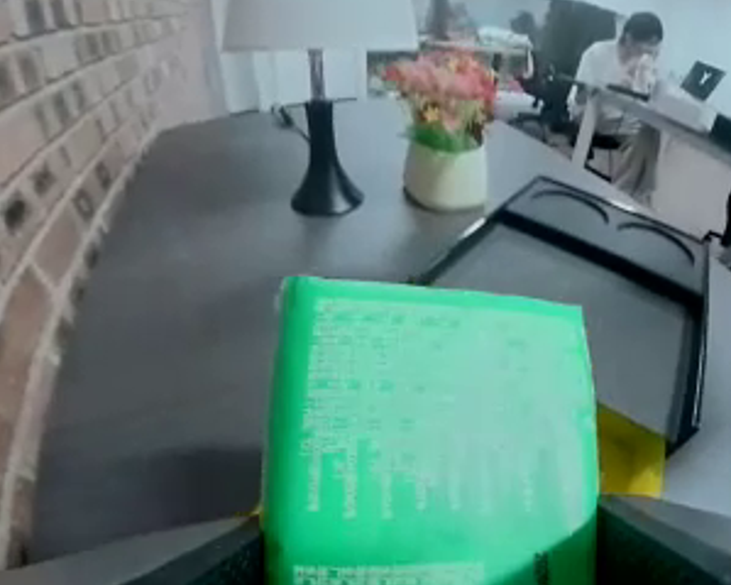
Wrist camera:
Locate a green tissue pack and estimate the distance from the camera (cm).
<426, 473>, 8.9 cm
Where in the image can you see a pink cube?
I'd need a view that shows the pink cube, and this one doesn't.
